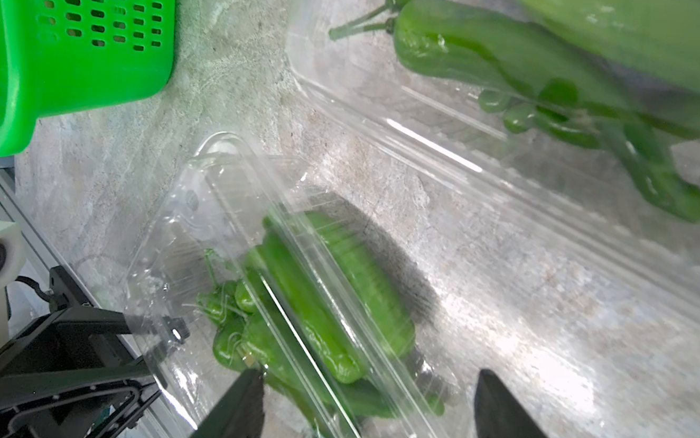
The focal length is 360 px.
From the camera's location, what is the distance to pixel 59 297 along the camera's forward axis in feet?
1.470

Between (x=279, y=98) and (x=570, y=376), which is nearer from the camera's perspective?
(x=570, y=376)

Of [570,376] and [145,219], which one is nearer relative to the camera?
[570,376]

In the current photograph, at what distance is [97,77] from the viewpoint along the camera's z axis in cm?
21.3

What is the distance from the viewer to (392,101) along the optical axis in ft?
0.557

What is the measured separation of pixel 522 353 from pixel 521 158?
0.082m

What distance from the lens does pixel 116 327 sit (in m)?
0.255

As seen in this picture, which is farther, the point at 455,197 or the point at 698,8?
the point at 455,197

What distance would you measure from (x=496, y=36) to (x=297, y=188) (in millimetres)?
144

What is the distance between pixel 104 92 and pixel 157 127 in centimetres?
6.3

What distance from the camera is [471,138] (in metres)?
0.152

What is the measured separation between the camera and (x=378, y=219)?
0.622 feet

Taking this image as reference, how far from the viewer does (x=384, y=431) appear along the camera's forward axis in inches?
8.54

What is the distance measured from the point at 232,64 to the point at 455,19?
0.168 m

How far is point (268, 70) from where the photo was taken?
211mm

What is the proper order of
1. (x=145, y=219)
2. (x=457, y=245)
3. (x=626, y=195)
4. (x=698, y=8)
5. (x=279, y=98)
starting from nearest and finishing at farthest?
1. (x=698, y=8)
2. (x=626, y=195)
3. (x=457, y=245)
4. (x=279, y=98)
5. (x=145, y=219)

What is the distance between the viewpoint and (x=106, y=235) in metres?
0.376

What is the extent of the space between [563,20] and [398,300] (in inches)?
5.06

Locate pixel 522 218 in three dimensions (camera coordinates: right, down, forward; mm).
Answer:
(74, 0, 148)

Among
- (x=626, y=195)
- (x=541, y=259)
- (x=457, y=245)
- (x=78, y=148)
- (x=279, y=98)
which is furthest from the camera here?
(x=78, y=148)

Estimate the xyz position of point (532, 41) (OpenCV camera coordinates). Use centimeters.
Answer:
(5.3, -4.8, 9.6)

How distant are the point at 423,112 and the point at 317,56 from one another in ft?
0.224

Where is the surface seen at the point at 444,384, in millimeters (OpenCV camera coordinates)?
(49, 78, 188)
